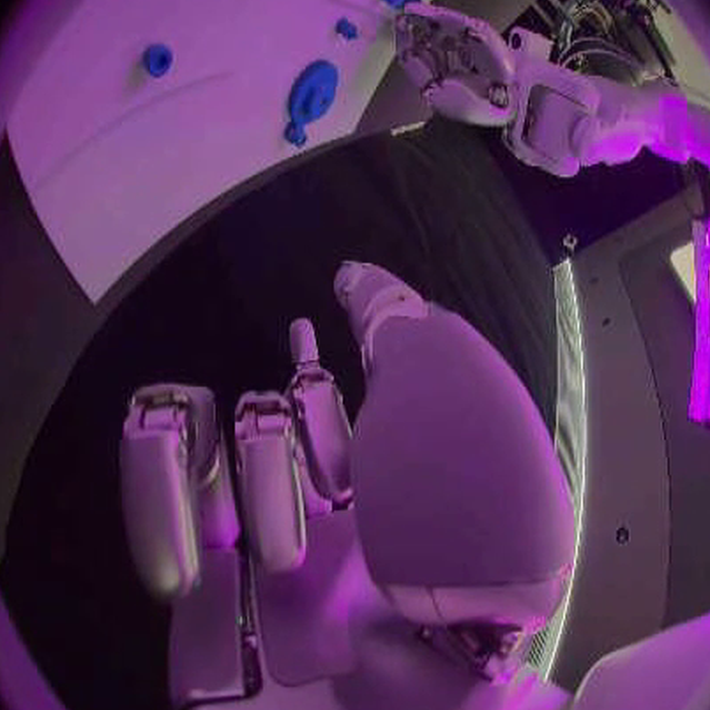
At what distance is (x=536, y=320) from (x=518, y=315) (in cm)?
30.2

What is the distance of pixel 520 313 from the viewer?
4.086 feet

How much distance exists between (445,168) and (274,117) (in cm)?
143.4

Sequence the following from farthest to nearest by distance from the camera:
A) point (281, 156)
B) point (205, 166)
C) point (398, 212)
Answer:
point (398, 212) → point (281, 156) → point (205, 166)

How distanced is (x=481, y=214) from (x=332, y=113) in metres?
1.44

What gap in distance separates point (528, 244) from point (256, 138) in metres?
2.35

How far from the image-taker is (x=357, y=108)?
0.28 meters

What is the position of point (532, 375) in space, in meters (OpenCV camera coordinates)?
(1.047, 0.086, 1.163)

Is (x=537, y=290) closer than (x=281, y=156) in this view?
No

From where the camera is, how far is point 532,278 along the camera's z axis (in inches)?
60.47

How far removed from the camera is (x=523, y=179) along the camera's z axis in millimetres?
1935

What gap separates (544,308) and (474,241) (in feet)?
3.21

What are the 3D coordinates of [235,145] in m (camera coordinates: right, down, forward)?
(-0.110, -0.153, 0.172)

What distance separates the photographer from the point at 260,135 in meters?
0.19

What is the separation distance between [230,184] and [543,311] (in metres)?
2.06

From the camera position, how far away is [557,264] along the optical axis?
6.857ft

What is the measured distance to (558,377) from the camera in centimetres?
142.0

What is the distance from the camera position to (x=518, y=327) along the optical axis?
46.91 inches

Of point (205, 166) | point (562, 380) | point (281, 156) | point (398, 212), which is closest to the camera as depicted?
point (205, 166)

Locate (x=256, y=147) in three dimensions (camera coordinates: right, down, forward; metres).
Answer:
(-0.101, -0.169, 0.197)

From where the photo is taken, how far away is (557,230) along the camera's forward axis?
197.5 centimetres

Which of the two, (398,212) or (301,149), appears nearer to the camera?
(301,149)
